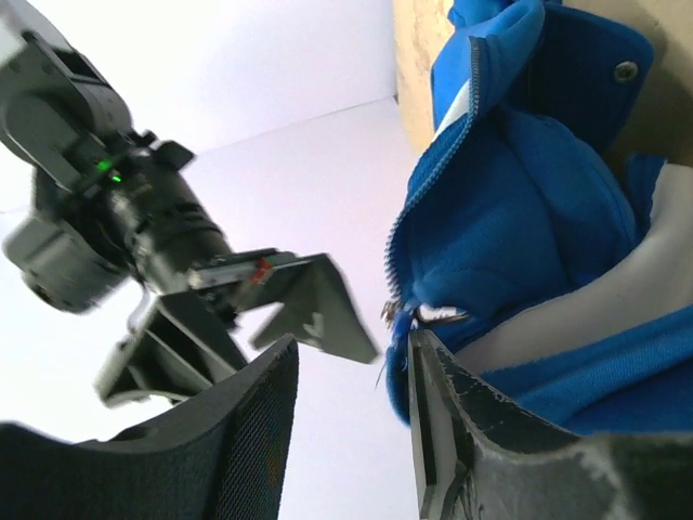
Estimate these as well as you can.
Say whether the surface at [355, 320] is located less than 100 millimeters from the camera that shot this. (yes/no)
no
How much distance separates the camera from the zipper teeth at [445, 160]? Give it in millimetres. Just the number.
174
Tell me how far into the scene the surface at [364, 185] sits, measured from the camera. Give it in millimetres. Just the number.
991
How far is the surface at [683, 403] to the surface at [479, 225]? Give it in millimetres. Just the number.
93
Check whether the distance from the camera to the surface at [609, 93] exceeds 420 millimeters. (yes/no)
no
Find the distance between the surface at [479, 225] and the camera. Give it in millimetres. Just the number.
176
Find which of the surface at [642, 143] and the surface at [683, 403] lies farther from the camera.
surface at [642, 143]
